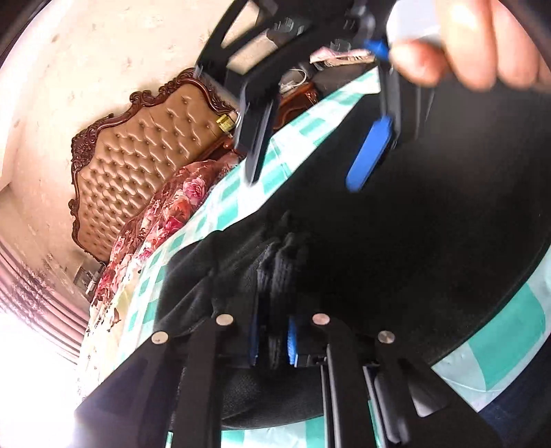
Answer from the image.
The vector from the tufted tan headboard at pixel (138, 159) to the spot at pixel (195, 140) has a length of 48.7 cm.
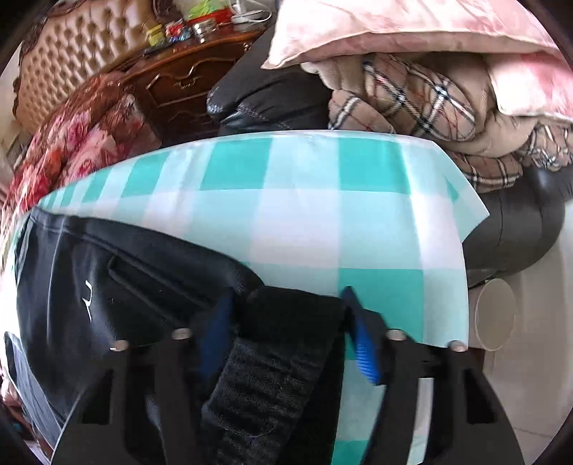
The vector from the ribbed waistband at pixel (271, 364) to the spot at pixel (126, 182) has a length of 23.0 cm.
